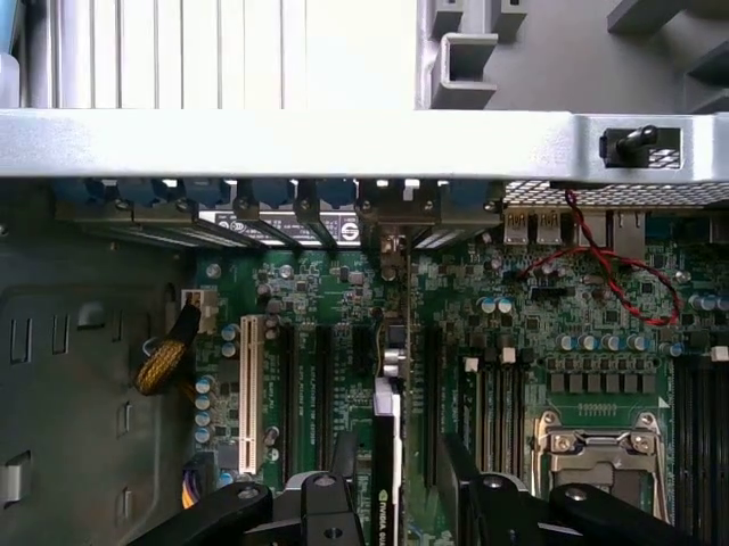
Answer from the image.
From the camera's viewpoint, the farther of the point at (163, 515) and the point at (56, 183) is the point at (163, 515).
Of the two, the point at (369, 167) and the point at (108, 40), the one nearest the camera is the point at (369, 167).
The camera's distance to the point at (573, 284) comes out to 26 cm.
